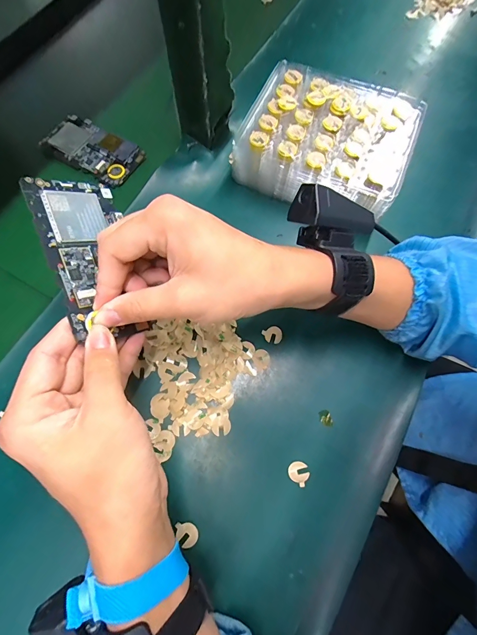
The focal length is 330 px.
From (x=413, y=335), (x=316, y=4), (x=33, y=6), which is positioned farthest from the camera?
(x=33, y=6)

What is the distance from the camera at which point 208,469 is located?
0.944ft

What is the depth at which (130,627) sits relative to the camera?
180mm

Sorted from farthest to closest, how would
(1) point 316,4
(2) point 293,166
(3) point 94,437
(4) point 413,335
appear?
(1) point 316,4, (2) point 293,166, (4) point 413,335, (3) point 94,437

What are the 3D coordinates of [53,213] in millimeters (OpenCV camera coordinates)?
(-130, -73, 231)

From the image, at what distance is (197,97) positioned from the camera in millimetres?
326

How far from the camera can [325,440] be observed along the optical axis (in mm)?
296

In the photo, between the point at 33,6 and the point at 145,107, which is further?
the point at 33,6

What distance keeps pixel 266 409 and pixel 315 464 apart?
2.48 inches

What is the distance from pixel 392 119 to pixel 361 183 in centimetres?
8.6

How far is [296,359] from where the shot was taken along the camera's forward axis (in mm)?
322

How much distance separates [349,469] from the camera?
0.28m

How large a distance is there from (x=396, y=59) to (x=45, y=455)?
24.53 inches

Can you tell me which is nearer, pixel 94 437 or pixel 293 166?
pixel 94 437

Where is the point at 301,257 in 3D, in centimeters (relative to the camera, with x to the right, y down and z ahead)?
(4.5, -4.2, 23.2)

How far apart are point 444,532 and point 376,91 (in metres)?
0.50

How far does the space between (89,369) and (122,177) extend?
0.27 meters

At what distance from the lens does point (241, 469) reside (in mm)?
289

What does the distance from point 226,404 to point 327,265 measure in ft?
0.51

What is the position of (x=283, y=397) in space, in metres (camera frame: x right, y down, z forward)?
(0.042, 0.075, 0.311)

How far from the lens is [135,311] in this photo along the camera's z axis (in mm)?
224

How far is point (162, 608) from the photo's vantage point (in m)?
0.19

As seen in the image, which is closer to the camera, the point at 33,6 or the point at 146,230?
the point at 146,230
